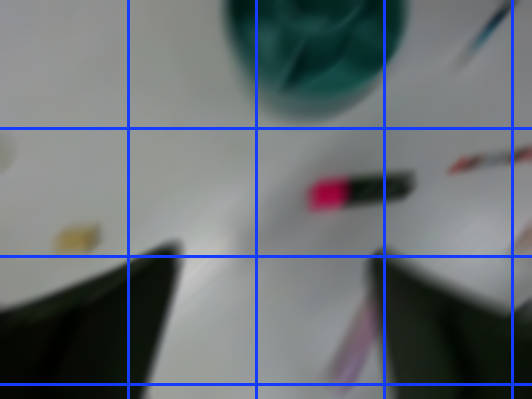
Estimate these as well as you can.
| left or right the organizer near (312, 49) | Right. |
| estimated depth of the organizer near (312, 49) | 29.2 cm. |
